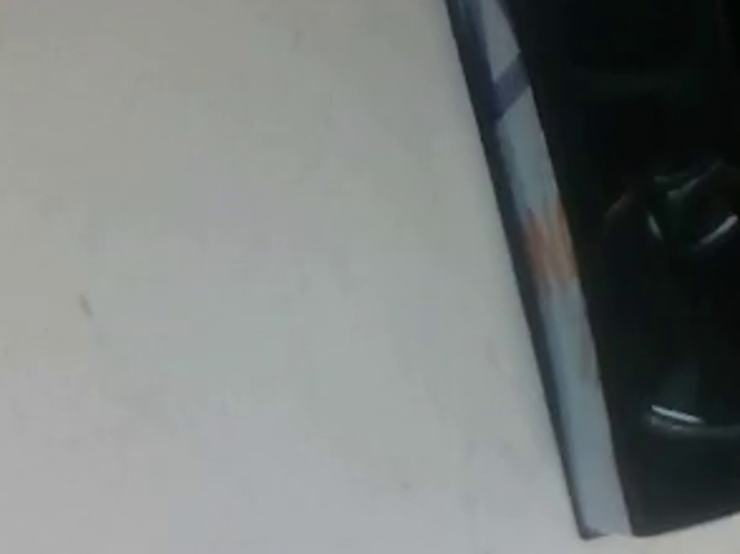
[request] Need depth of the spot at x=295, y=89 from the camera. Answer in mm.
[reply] Approx. 341mm.
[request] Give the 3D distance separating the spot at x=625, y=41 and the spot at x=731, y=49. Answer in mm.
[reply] Approx. 21mm.
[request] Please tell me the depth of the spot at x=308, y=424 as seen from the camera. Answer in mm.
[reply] Approx. 325mm.
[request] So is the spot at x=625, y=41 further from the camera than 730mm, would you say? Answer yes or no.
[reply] No.
